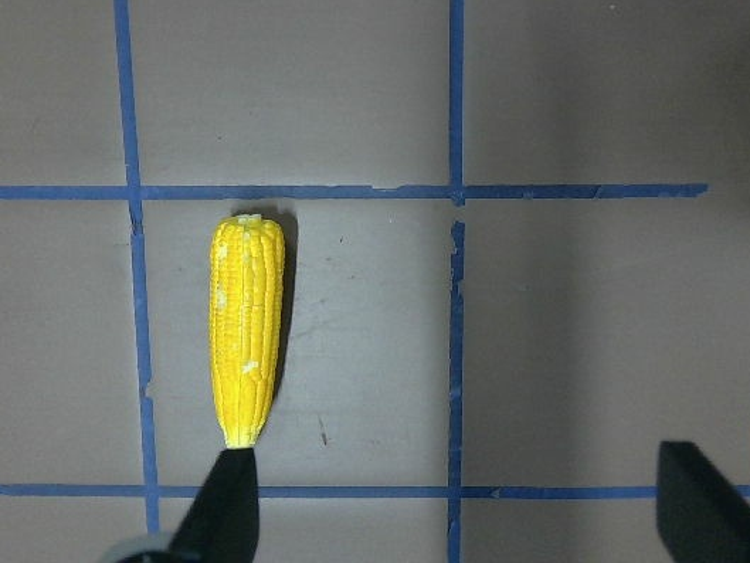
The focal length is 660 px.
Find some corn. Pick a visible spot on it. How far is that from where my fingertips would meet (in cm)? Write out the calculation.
Where the fingertips would meet: pixel (451, 461), depth ≈ 16.0 cm
Corn: pixel (247, 244), depth ≈ 44.4 cm
Forward = object depth - fingertip depth = 44.4 - 16.0 = 28.4 cm
Right of the fingertips ≈ -11.6 cm
Down from the fingertips ≈ -4.4 cm
Total distance = √(forward² + right² + down²) = √(28.4² + (-11.6)² + (-4.4)²) = 31.0 cm
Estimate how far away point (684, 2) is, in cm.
46.2
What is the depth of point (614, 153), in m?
0.478
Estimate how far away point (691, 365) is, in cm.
50.2
